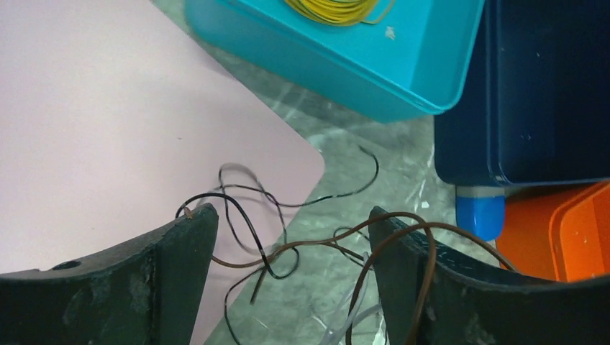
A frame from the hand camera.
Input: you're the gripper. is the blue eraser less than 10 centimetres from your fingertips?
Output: no
